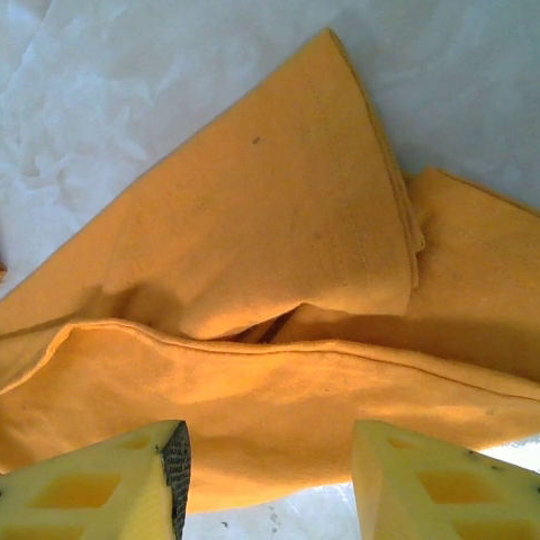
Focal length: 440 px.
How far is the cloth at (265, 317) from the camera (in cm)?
17.7
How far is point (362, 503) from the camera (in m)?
0.085
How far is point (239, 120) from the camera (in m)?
0.176
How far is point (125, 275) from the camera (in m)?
0.210
